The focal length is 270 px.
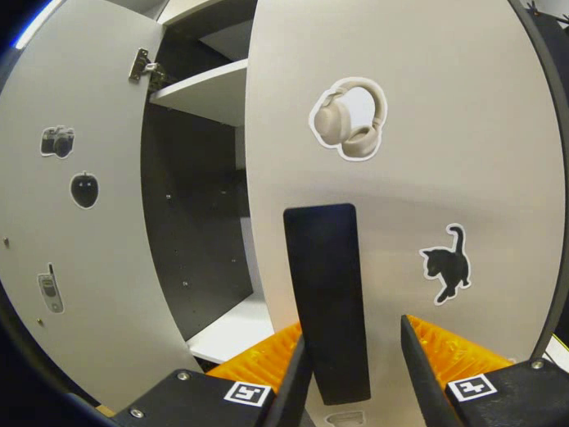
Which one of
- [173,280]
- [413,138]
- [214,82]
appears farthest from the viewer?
[173,280]

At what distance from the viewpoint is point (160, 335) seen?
1.068 ft

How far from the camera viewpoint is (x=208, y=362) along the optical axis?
39.8cm

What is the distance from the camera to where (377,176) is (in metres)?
0.148

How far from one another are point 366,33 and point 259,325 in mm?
506

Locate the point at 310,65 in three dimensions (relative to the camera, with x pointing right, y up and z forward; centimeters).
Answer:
(1.1, 11.0, 14.7)

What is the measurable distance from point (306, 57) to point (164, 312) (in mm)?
406

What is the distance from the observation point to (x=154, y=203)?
1.190ft

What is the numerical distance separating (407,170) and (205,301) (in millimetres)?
446

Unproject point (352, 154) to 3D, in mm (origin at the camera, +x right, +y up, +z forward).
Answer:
(40, 40, 150)

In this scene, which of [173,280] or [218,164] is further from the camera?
[218,164]

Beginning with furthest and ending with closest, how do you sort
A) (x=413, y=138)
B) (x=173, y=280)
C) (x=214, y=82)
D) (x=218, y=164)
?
(x=218, y=164)
(x=173, y=280)
(x=214, y=82)
(x=413, y=138)

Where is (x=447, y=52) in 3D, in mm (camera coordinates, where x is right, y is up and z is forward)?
(99, 122, 115)

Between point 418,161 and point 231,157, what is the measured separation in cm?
47.9

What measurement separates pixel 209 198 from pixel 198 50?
33.6cm

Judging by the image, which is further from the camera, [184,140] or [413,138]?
[184,140]

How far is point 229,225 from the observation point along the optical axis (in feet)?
1.822

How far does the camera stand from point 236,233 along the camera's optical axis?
57.6 cm

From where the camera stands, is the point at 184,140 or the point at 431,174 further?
the point at 184,140

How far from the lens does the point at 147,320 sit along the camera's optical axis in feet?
1.020

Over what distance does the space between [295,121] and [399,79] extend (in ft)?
0.240

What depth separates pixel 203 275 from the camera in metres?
0.462

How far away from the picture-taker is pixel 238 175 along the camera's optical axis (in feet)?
1.903
